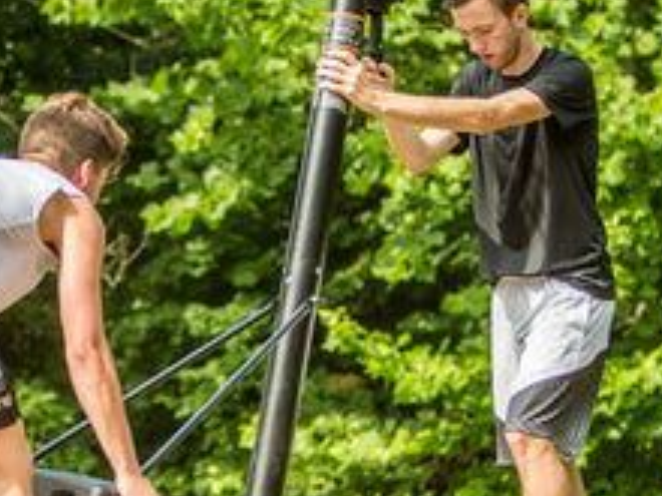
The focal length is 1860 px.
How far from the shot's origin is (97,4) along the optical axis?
45.4 feet

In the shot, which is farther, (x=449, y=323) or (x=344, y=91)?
(x=449, y=323)

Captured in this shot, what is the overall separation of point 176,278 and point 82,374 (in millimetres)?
10684

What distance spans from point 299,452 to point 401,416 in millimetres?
1547

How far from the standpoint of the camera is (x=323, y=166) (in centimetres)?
549

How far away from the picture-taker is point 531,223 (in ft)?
17.1

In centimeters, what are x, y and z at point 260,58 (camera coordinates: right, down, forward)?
(-49, -131, 1292)

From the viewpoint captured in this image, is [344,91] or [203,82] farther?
[203,82]

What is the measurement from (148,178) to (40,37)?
8.56 ft

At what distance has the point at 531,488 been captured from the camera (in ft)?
16.5

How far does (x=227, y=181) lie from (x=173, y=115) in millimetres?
639

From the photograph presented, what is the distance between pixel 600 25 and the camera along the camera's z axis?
12545 millimetres

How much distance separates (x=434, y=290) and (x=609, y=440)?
228 centimetres

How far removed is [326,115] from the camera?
5453 millimetres

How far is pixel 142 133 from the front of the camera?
49.5 feet

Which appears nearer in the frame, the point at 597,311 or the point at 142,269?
the point at 597,311

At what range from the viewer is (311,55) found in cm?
1289

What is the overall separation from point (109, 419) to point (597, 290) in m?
1.71

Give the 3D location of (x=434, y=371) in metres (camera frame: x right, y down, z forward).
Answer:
(0.70, 0.84, 12.62)

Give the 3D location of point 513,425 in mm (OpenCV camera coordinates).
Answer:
(496, 485, 5089)

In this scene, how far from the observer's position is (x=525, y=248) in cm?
520
